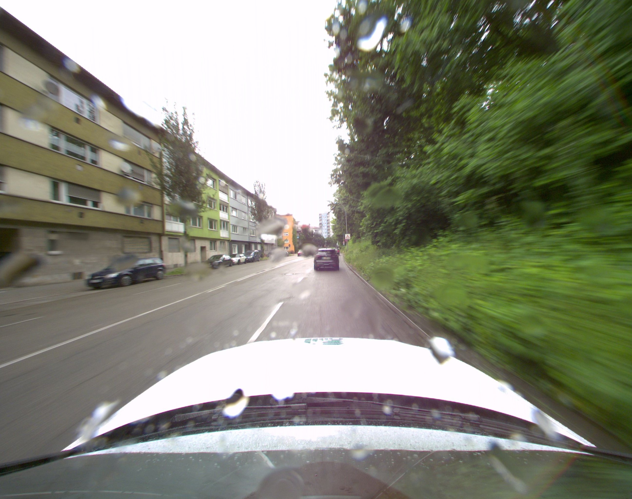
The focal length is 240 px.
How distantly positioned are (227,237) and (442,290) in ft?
121

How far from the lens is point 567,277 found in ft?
8.31

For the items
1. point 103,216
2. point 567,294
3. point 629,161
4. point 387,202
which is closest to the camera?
point 567,294

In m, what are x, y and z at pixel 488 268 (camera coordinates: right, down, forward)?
(2.90, 0.35, 4.08)

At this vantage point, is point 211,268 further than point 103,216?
Yes

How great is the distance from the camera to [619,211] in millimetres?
3845

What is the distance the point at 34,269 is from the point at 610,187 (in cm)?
2215

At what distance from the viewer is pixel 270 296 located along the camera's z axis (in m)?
7.60

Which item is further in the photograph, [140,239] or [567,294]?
[140,239]

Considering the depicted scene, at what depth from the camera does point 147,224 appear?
20.2 metres

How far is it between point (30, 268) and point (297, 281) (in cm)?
1418

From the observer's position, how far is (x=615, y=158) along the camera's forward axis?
16.3ft

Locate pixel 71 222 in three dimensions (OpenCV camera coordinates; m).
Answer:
(-14.93, -1.51, 14.16)

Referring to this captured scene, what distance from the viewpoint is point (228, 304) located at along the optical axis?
21.6 feet

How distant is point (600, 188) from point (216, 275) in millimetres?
16085

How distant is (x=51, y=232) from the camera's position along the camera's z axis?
44.3ft

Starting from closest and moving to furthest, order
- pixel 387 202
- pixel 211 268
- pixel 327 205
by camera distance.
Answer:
pixel 387 202, pixel 211 268, pixel 327 205

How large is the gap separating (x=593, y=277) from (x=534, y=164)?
3.53 meters

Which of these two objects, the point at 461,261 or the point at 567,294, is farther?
the point at 461,261

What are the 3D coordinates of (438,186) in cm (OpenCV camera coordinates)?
(450, -231, 902)

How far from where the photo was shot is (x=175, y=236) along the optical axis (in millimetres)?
24574

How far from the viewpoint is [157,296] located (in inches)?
324

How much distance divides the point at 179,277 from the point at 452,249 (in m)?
16.6
